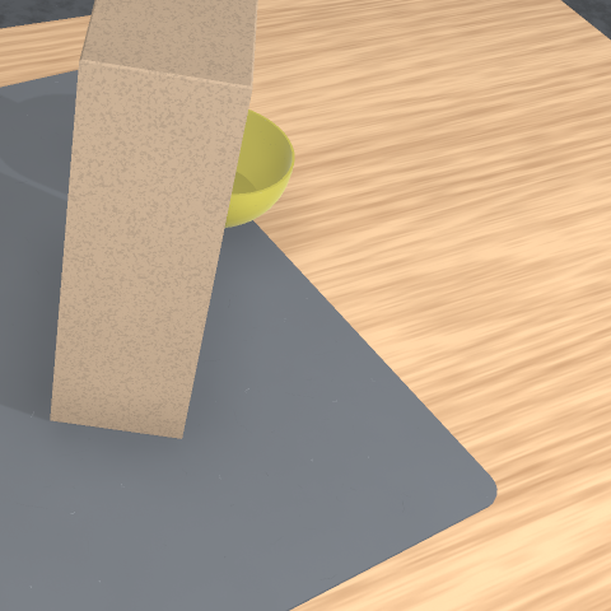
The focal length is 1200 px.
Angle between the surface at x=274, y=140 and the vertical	6°
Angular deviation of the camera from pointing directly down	48°
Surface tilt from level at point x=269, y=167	63°
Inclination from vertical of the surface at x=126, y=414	0°
